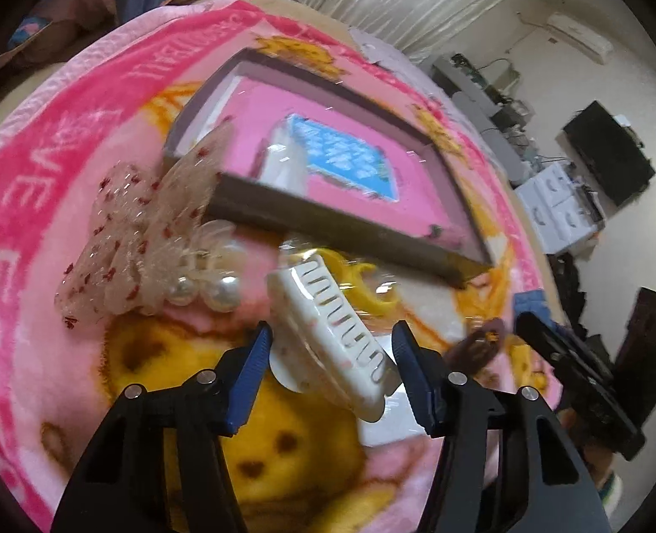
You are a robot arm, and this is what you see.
Checking the spot at (489, 332) against the spot at (392, 61), the one with less depth is the spot at (489, 332).
The camera is separated from the spot at (263, 242) by 6.1 inches.
The z-distance from the camera to the spot at (173, 454) is 3.0 inches.
From where the picture was taken, the spot at (160, 327) is about 4.0 inches away.
Depth-wise, of the spot at (153, 340) and the spot at (227, 90), the nearer is the spot at (153, 340).
The real-world distance between the spot at (160, 327) and the spot at (392, 61) is approximately 47.4 inches.
